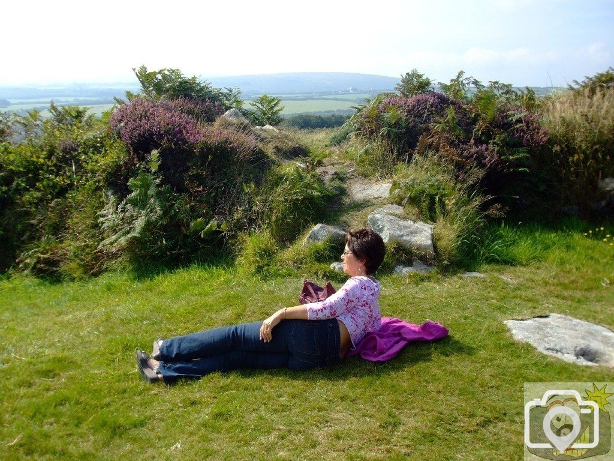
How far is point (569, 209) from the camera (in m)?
8.14
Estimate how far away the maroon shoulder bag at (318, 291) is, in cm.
469.5
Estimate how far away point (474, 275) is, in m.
6.51
